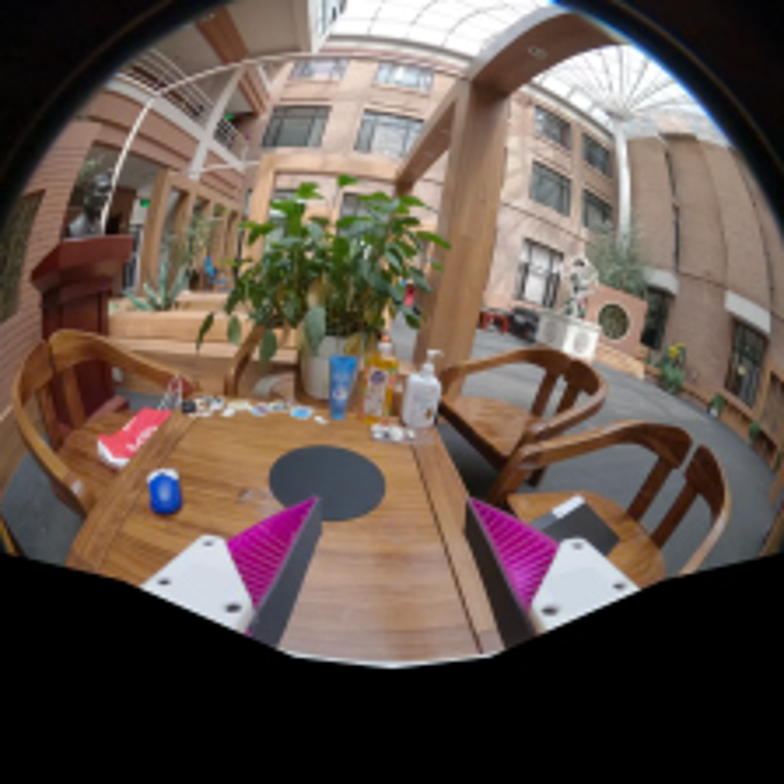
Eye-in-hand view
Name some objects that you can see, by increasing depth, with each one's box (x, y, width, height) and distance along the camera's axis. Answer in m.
blue computer mouse: [147, 469, 35, 45], 0.347 m
black round placemat: [270, 444, 115, 78], 0.529 m
black notebook: [532, 497, 88, 59], 0.700 m
blue tube: [329, 354, 28, 66], 0.714 m
amber plastic bottle: [360, 336, 39, 88], 0.715 m
white pump bottle: [402, 350, 39, 77], 0.751 m
wooden chair: [224, 326, 74, 70], 1.156 m
wooden chair: [441, 346, 165, 130], 1.196 m

